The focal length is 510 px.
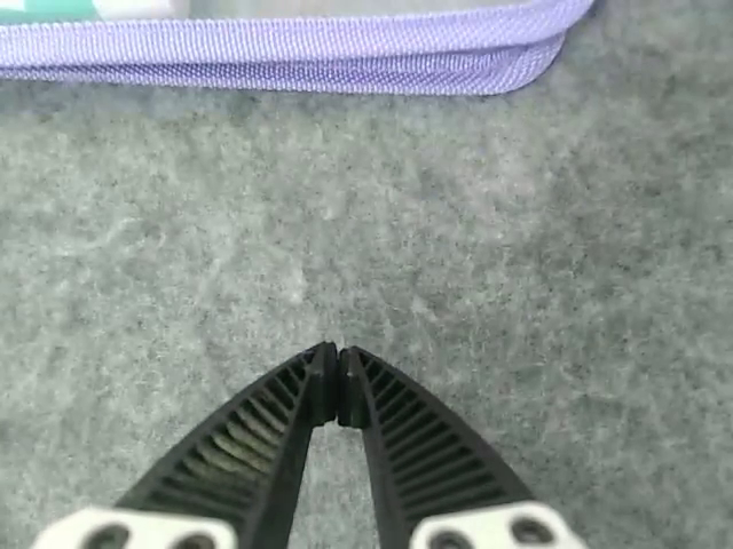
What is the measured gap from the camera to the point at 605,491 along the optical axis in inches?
5.23

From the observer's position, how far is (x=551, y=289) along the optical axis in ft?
0.465

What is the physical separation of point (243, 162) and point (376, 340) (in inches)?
2.58

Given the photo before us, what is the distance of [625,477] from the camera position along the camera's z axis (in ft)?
0.436

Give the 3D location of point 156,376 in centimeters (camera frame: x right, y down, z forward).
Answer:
(-6.2, 2.9, 14.5)

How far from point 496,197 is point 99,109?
4.86 inches

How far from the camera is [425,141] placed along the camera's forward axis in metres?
0.150

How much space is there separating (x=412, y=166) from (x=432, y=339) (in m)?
0.050

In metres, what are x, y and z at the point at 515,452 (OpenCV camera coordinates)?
(0.036, 0.047, 0.136)

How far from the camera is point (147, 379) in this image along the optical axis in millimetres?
145

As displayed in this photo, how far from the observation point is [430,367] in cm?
14.1

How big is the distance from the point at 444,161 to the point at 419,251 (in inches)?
1.07

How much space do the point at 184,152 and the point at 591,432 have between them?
0.139 metres

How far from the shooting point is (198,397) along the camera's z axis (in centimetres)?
14.4

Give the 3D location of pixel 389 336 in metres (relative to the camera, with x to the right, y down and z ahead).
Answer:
(0.003, 0.017, 0.143)

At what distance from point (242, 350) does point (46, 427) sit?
5.9cm

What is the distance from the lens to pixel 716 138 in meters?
0.144

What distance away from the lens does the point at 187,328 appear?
5.79 inches
